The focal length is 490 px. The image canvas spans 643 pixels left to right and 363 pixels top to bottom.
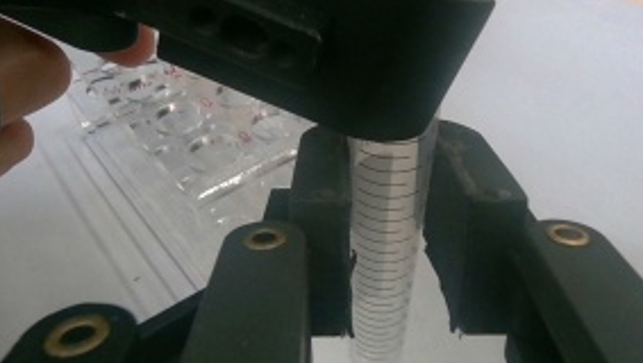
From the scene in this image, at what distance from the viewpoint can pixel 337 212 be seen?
0.07 meters

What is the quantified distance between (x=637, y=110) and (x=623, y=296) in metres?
0.28

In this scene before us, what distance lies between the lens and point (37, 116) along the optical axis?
0.29m

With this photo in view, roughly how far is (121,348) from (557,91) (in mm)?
305

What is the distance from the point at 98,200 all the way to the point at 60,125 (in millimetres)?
69

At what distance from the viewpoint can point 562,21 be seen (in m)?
0.36

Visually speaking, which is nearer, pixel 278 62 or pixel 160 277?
pixel 278 62

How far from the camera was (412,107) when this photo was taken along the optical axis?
0.218 feet

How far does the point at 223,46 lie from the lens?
0.06 meters

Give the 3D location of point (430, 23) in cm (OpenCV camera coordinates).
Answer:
(1.3, -1.9, 5.7)

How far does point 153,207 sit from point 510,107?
206 millimetres

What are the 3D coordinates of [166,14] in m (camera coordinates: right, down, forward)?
(-0.019, -0.020, 0.061)

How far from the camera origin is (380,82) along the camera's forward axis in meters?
0.06

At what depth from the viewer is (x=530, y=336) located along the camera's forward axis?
0.241 feet

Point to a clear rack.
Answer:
(189, 137)

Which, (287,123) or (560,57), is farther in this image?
(560,57)

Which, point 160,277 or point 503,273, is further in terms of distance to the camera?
point 160,277

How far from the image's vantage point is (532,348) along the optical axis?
7.3 cm
